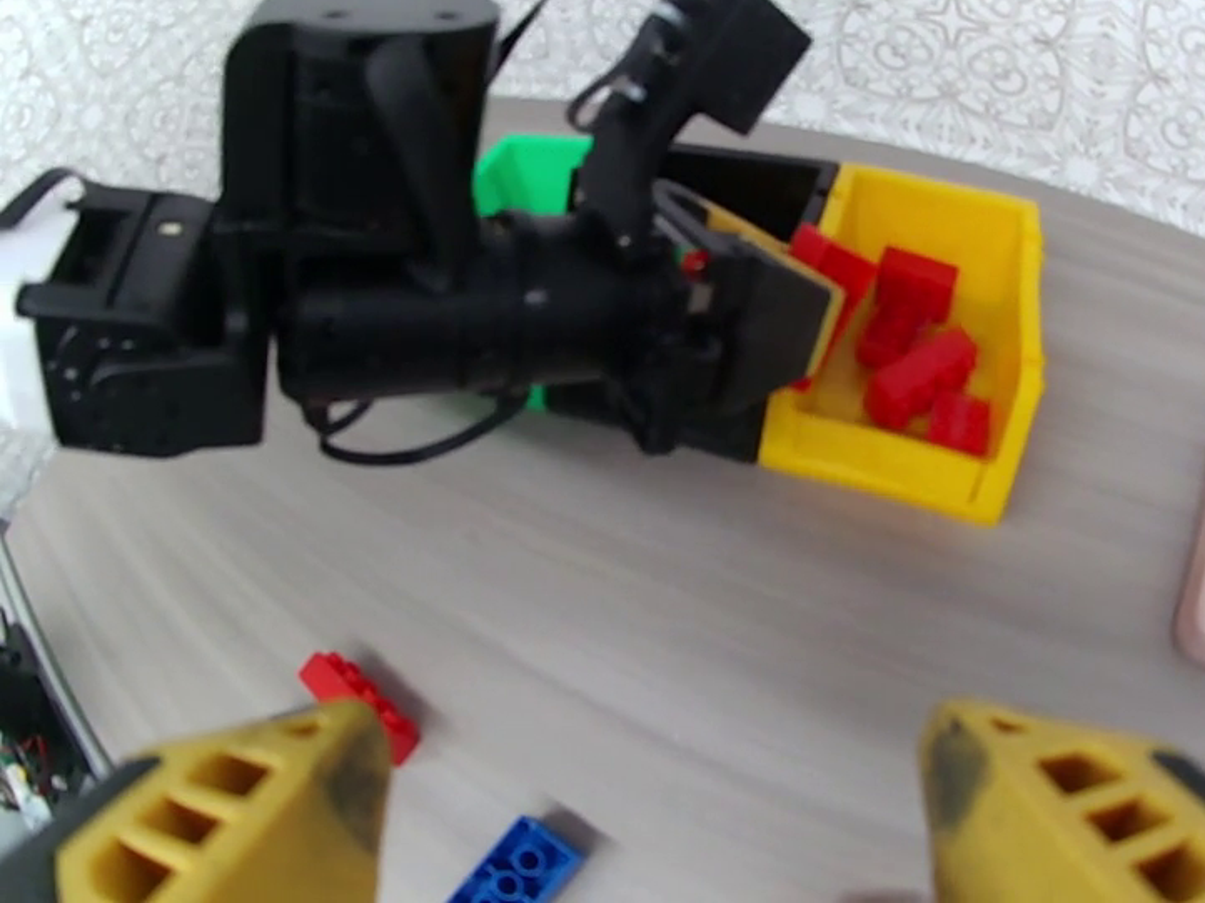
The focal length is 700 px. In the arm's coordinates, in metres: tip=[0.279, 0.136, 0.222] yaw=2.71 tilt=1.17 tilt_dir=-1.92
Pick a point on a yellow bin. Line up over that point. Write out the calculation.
Yellow bin: pixel (818, 436)
Where the gripper would land: (761, 828)
Gap right in the picture ≈ 0.039 m
Gap up in the picture ≈ 0.170 m
Picture right, in the arm's axes = (cos(yaw), sin(yaw)) = (cos(2.71), sin(2.71)) = (-0.908, 0.418)
Picture up, in the arm's axes = (-sin(yaw), cos(yaw)) = (-0.418, -0.908)
Move = gap right · picture right + gap up · picture up = 0.039 · (-0.908, 0.418) + 0.170 · (-0.418, -0.908) = (-0.106, -0.138) m
New position = tip + move = (0.279, 0.136) + (-0.106, -0.138) = (0.173, -0.002) m
Distance to move = √((-0.106)² + (-0.138)²) = 0.174 m
Lined up to begin with (within 0.02 m)? 0.174 ≥ 0.02, so no
